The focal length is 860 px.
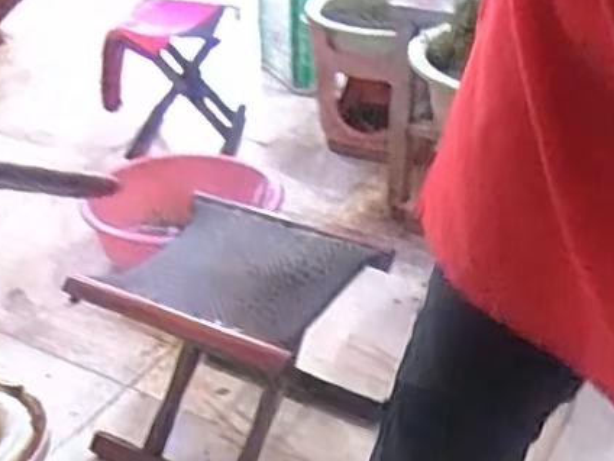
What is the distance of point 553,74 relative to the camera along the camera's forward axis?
511 millimetres

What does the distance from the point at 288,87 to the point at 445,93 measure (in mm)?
1121

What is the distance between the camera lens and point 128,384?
130.8cm

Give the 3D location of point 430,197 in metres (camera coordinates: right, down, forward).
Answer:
(0.094, -0.025, 0.653)

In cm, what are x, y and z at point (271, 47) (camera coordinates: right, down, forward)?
(-10.1, -52.1, 244.5)

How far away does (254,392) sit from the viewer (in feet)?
4.254

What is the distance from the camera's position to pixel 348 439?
121.0 centimetres

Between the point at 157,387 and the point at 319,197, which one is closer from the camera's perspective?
the point at 157,387

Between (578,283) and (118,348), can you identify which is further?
(118,348)

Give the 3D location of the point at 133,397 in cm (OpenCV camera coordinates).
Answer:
(-25.9, 25.0, 127.5)

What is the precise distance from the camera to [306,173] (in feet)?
6.646

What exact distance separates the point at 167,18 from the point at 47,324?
32.20 inches

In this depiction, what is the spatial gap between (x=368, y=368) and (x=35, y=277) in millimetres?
626

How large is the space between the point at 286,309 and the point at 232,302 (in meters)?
0.066

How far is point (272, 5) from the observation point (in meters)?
2.443

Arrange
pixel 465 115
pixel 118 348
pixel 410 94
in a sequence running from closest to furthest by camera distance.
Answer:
pixel 465 115 < pixel 118 348 < pixel 410 94

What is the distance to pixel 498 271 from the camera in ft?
1.929

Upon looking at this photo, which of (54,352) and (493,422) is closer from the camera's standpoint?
(493,422)

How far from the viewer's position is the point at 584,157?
50.7cm

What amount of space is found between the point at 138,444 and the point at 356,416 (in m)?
0.313

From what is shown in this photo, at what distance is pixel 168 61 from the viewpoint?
200.7 centimetres

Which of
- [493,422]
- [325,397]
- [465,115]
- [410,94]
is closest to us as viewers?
[465,115]

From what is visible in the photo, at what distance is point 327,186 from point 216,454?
2.928 feet
